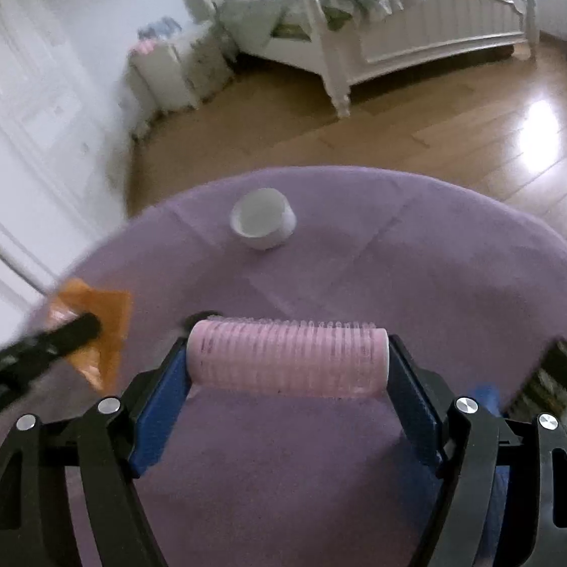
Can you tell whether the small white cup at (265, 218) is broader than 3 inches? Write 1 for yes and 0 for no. 0
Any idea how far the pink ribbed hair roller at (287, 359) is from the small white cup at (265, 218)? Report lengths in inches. 4.2 inches
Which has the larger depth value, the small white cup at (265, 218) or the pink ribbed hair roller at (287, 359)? the small white cup
